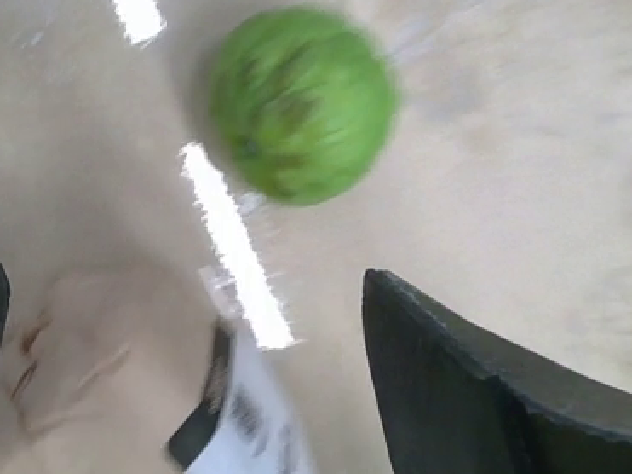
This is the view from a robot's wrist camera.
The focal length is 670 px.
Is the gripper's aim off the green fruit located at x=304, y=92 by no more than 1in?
no
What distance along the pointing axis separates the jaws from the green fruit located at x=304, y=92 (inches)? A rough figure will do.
3in
